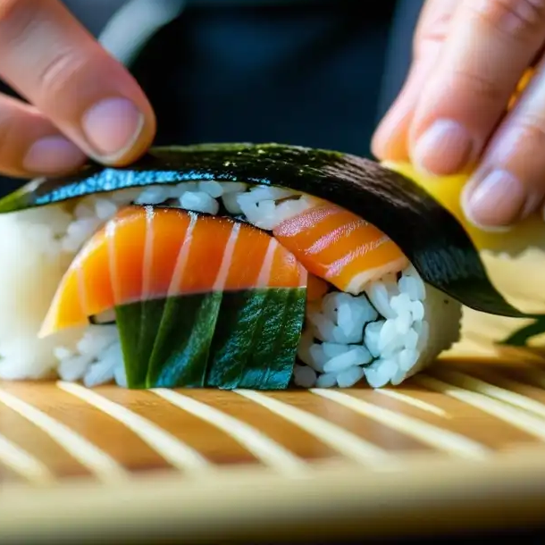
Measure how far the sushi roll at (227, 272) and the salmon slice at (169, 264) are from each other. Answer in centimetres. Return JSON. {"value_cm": 1.3}
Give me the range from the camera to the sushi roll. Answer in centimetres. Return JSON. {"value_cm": 34.3}
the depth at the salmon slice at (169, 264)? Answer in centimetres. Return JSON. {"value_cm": 34.3}
